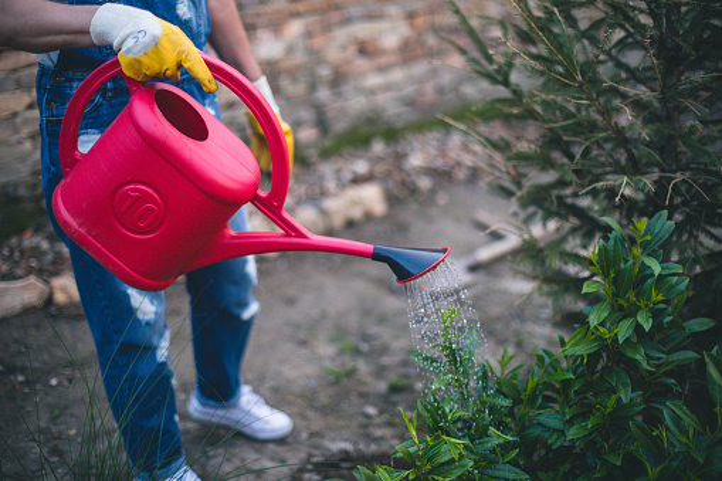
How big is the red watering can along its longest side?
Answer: 1.9 ft
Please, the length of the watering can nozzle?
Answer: 0.4 ft
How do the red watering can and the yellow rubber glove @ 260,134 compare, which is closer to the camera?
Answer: the red watering can
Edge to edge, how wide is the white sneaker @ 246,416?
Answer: 0.3 ft
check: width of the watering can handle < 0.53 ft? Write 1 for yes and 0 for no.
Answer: 0
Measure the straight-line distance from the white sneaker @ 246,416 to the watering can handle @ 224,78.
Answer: 2.4 ft
